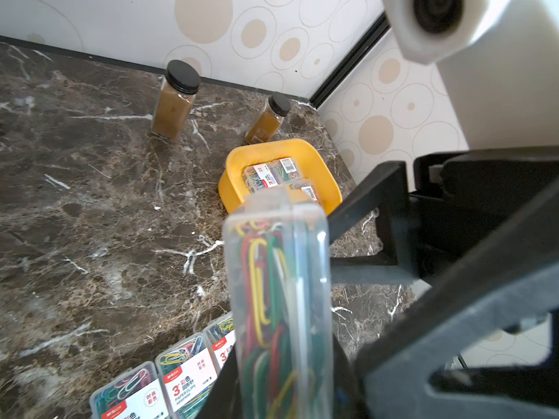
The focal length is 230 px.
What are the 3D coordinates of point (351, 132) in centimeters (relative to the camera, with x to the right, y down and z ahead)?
(23.0, -22.9, 74.2)

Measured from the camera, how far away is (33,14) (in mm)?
325

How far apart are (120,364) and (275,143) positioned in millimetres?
358

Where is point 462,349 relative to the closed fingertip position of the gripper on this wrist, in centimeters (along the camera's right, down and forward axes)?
(3.8, -2.1, -4.4)

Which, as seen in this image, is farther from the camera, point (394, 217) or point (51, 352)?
point (51, 352)

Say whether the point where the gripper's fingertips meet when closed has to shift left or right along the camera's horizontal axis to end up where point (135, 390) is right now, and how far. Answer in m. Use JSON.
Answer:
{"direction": "left", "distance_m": 0.138}

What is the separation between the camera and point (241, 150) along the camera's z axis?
37.5cm

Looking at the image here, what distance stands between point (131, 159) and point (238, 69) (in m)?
0.349

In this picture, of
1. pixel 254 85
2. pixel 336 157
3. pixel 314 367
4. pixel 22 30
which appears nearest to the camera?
pixel 314 367

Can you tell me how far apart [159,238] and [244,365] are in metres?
0.289

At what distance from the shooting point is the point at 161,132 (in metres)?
0.367

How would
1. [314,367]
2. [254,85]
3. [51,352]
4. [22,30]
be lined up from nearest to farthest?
[314,367], [51,352], [22,30], [254,85]

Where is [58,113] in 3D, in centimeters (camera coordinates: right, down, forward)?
(-27.9, -11.4, 30.5)

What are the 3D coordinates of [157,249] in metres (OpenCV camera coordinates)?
(-0.156, 0.048, 0.306)

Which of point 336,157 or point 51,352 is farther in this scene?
point 336,157

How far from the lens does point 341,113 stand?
0.754m

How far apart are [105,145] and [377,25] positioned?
0.685 m

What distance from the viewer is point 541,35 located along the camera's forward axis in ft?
0.219

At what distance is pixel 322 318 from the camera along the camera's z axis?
63 mm

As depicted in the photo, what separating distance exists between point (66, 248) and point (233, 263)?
288 millimetres

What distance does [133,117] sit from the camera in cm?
36.3

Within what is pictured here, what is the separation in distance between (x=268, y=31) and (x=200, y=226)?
42.5cm

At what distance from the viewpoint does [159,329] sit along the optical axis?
0.272 metres

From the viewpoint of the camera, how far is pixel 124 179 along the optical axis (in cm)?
31.9

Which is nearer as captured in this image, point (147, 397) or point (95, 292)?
point (147, 397)

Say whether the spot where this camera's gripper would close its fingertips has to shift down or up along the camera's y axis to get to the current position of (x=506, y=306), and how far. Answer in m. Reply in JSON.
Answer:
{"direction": "up", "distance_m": 0.031}

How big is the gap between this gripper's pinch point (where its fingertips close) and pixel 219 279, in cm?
25.9
